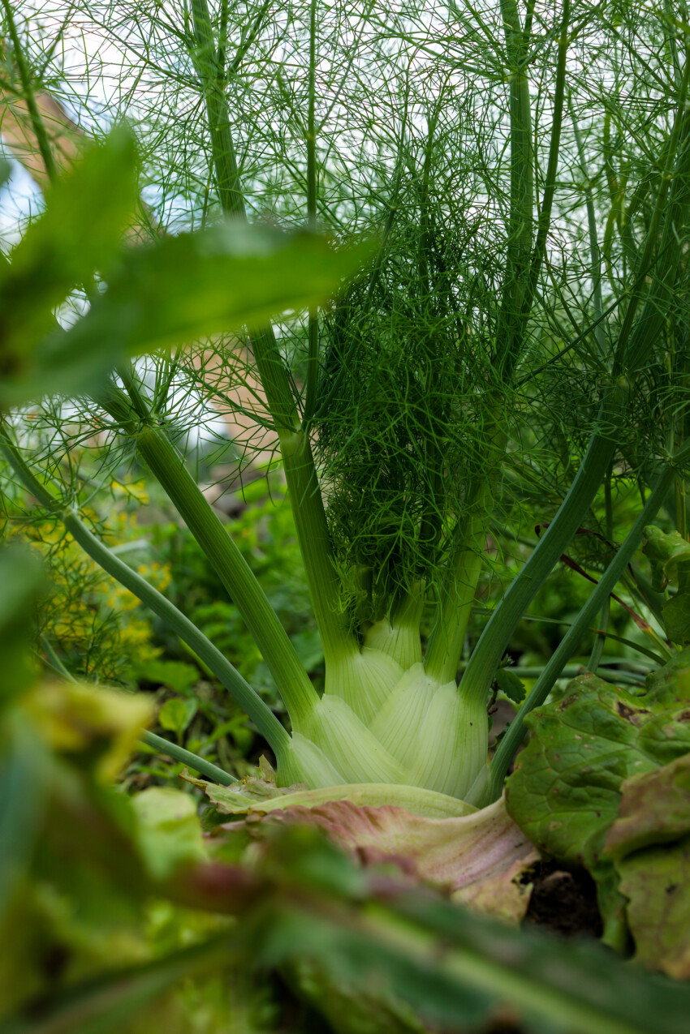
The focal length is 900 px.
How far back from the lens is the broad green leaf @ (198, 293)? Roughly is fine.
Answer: Roughly 24 centimeters from the viewpoint.
